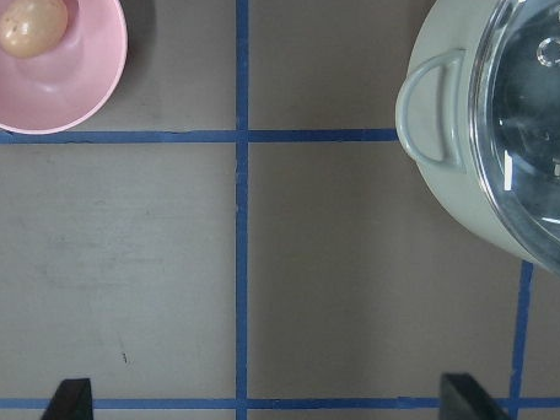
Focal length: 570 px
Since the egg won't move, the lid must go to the left in the image to meet it.
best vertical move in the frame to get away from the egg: down
